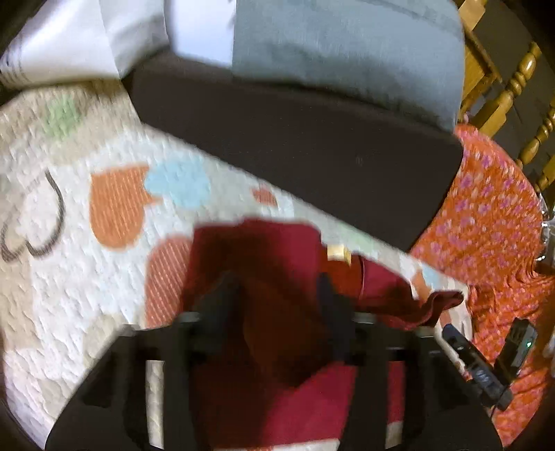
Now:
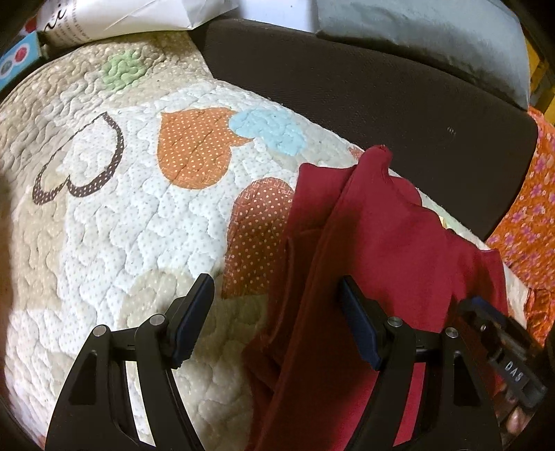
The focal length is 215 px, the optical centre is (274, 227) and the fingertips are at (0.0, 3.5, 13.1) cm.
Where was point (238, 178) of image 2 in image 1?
[150, 236]
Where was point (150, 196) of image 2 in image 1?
[88, 256]
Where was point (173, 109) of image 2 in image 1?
[100, 169]
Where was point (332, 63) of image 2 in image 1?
[241, 107]
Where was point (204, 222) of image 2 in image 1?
[128, 276]
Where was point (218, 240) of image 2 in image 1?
[138, 288]
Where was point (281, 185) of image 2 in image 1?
[183, 239]
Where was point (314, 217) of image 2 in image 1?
[209, 264]
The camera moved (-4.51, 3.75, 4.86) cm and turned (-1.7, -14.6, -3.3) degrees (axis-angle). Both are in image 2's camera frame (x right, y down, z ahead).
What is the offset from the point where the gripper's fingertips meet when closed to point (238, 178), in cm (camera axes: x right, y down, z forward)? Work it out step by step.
Same point in image 1: (150, 236)
Lens distortion: significant, but it mostly cancels in the depth
With the camera's turn undone = (150, 236) rotated by (1.7, 14.6, 3.3) degrees = (215, 224)
Shift in y = 224 − 178 = 46 px
Pixels from centre = 224 − 227 = -3 px
Depth = (focal length × move down − pixels from centre × move ahead) / shift = (215 × 3.75 − (-3) × 4.86) / 46 = (806.25 − (-14.58)) / 46 = 820.83 / 46 = 17.8 cm
Right of the camera ≈ -3.1 cm
Down from the camera ≈ -4.2 cm
Offset = (right, down, depth) − fingertips = (-3.1, -4.2, 17.8) − (0.0, 3.5, 13.1) = (-3.1, -7.7, 4.7) cm
If I closed now, would that point be between the fingertips? no
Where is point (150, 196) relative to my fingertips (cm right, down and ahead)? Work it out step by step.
Same point in image 1: (88, 256)
Lens distortion: too large to triangulate
Depth by eye ≈ 14.0 cm
Right of the camera ≈ -9.3 cm
Down from the camera ≈ -2.3 cm
Offset = (right, down, depth) − fingertips = (-9.3, -2.3, 14.0) − (0.0, 3.5, 13.1) = (-9.3, -5.8, 0.9) cm
If I closed now, would that point be between the fingertips? no
